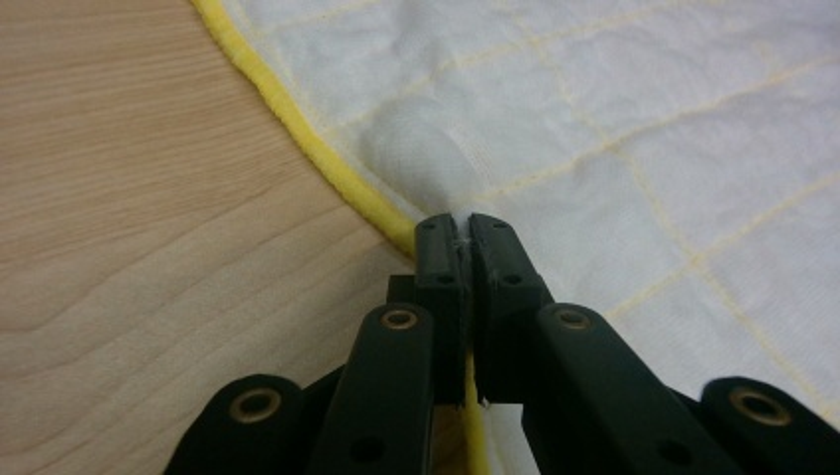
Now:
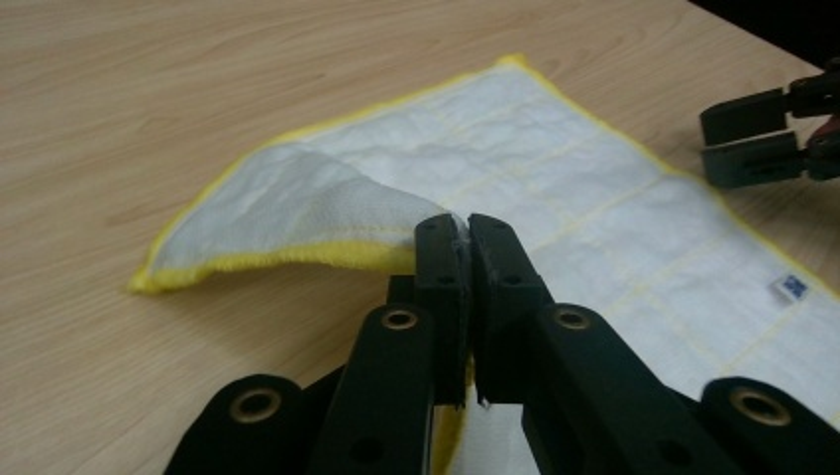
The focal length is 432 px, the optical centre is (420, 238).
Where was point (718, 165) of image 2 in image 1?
out of view
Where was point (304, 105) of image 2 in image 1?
out of view
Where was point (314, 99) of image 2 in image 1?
out of view
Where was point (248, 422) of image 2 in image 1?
on the gripper
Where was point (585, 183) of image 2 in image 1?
[792, 32]
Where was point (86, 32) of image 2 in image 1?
out of view
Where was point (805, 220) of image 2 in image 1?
out of view
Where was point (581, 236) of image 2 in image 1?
[788, 89]
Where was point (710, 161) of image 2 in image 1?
out of view
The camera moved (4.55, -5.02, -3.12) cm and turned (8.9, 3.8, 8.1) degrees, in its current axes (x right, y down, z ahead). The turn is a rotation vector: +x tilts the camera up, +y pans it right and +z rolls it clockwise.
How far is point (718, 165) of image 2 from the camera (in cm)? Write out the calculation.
Match in image 1: out of view, so can't triangulate
Depth ≈ 22.7 cm
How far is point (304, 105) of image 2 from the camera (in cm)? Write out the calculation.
Match in image 1: out of view, so can't triangulate
Depth ≈ 25.7 cm
